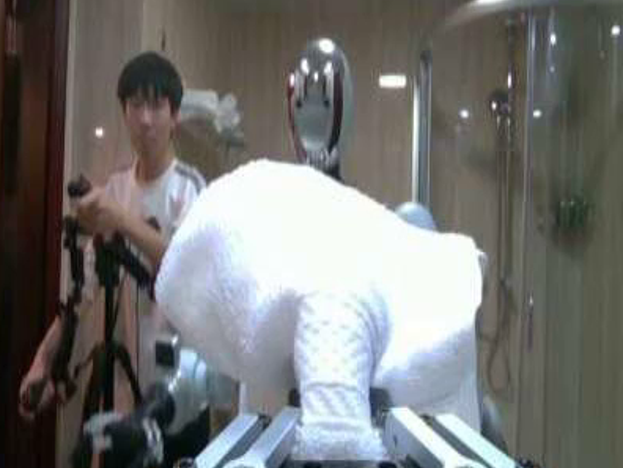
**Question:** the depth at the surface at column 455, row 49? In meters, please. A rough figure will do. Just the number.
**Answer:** 2.2

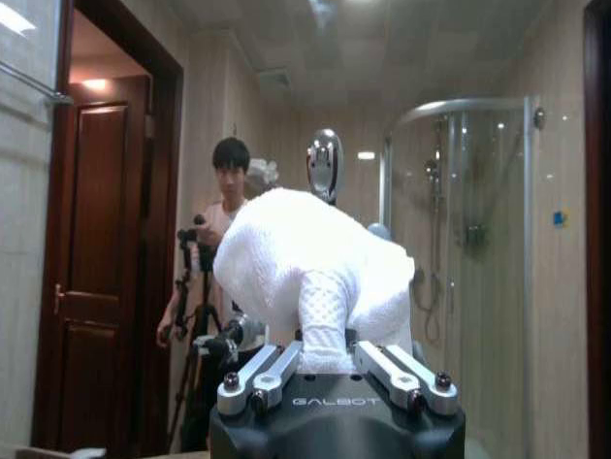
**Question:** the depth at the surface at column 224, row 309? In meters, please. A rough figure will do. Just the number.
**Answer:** 1.6

